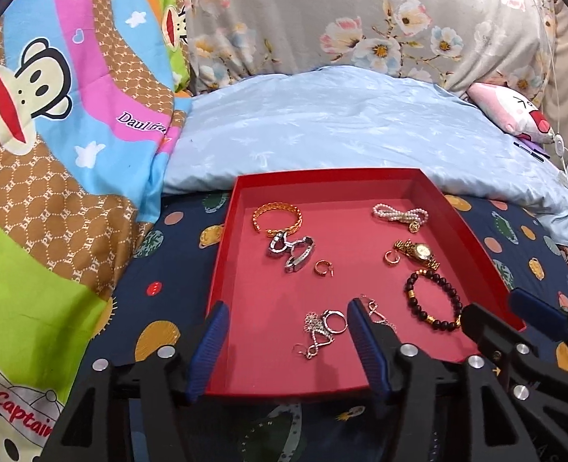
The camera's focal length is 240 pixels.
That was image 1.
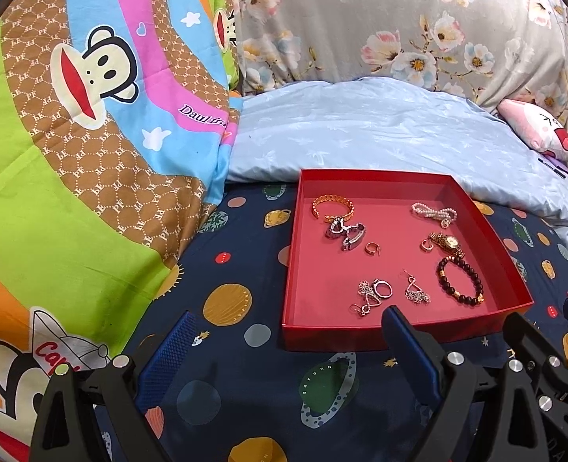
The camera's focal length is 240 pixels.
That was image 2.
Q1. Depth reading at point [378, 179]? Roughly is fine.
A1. 33 centimetres

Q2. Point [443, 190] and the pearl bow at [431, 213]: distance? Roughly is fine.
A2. 6 centimetres

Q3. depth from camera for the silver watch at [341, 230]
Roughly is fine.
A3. 28 centimetres

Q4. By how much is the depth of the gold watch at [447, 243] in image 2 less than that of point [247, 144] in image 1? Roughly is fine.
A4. 13 centimetres

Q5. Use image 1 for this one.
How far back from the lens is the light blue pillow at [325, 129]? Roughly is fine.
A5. 42 centimetres

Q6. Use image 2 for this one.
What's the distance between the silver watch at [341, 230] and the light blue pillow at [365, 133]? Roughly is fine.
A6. 30 centimetres

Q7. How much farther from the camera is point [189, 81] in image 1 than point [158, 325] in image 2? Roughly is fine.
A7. 56 centimetres

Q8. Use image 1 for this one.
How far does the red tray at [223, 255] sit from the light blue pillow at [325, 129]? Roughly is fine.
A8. 33 centimetres

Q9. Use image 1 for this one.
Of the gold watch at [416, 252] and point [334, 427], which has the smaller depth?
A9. point [334, 427]

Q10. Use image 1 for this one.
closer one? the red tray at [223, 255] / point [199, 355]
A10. point [199, 355]

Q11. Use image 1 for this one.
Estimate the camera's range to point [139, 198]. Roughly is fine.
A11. 28 centimetres

